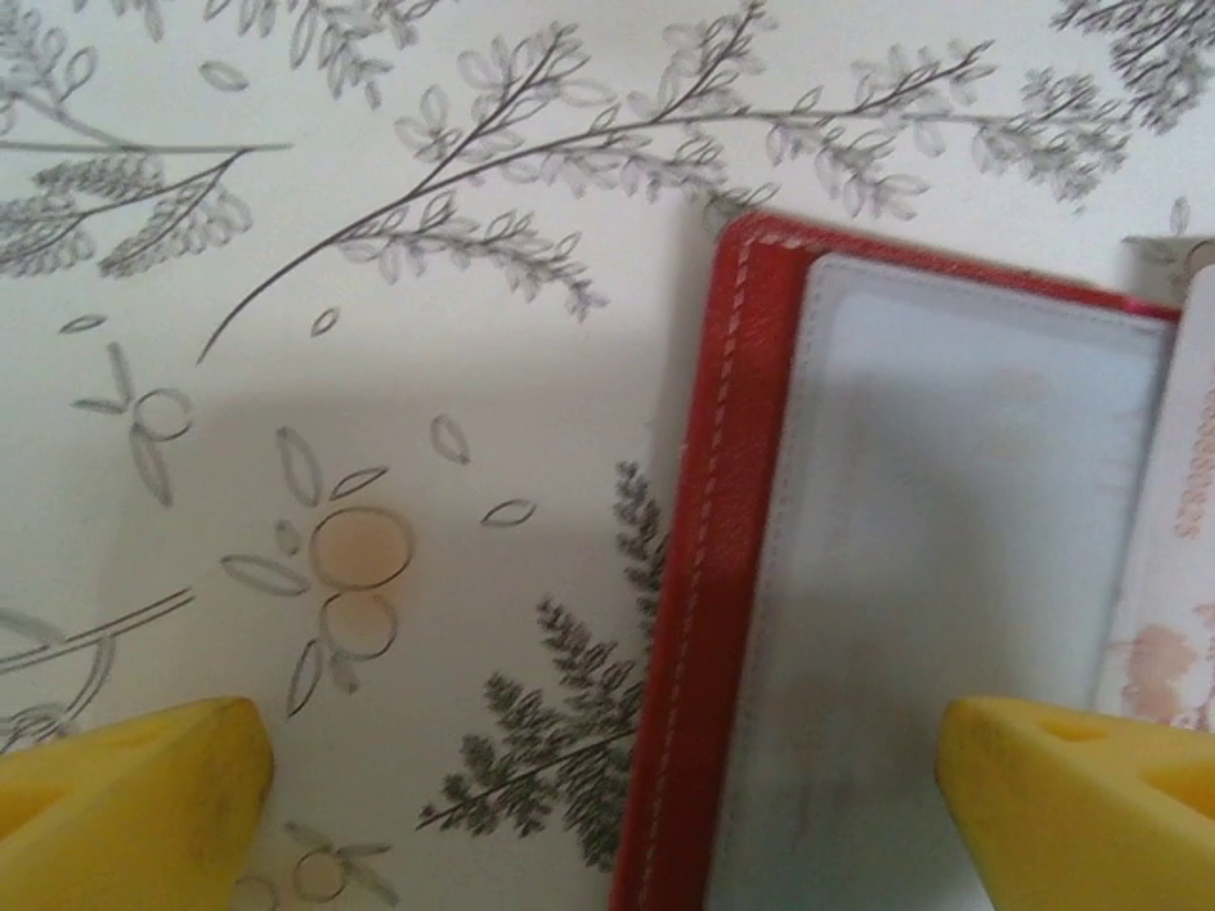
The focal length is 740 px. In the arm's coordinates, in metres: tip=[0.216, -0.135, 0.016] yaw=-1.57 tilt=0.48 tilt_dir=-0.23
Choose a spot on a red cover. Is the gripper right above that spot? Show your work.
Red cover: pixel (766, 255)
Spot straight below the gripper: (622, 712)
Offset right in the image ≈ 0.019 m
Offset up in the image ≈ 0.061 m
Image right, in the arm's axes = (cos(yaw), sin(yaw)) = (cos(-1.57), sin(-1.57)) = (0.001, -1.000)
Image up, in the arm's axes = (-sin(yaw), cos(yaw)) = (1.000, 0.001)
Move = offset right × image right + offset up × image up = 0.019 × (0.001, -1.000) + 0.061 × (1.000, 0.001) = (0.061, -0.019) m
Target = tip + move = (0.216, -0.135) + (0.061, -0.019) = (0.277, -0.154) m
Distance to move = √(0.061² + (-0.019)²) = 0.064 m
Lined up (within 0.02 m)? 0.064 ≥ 0.02, so no
